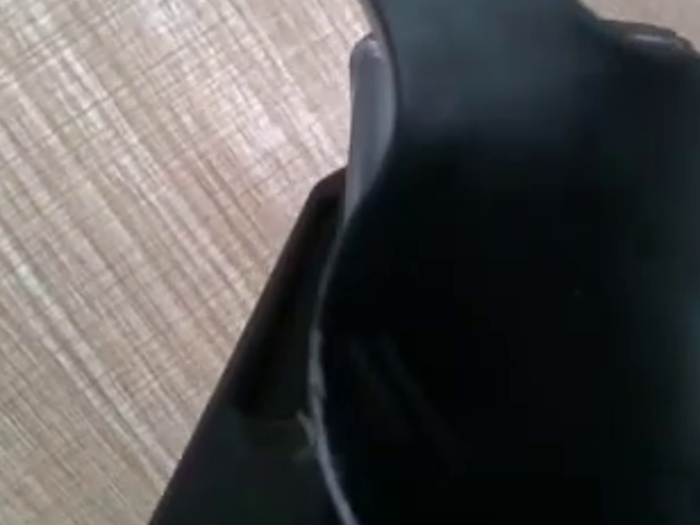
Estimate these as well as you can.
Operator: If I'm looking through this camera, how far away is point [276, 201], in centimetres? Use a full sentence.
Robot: Seen from the camera, point [276, 201] lies at a depth of 17 centimetres.
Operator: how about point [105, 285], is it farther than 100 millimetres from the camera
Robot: yes
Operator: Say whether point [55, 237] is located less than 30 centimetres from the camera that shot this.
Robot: yes
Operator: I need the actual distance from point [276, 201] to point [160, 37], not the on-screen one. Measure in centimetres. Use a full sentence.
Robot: The Euclidean distance from point [276, 201] to point [160, 37] measures 4 centimetres.
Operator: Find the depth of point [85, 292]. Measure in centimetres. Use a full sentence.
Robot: Point [85, 292] is at a depth of 17 centimetres.
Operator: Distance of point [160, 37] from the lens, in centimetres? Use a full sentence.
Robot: Measured from the camera, point [160, 37] is 17 centimetres away.
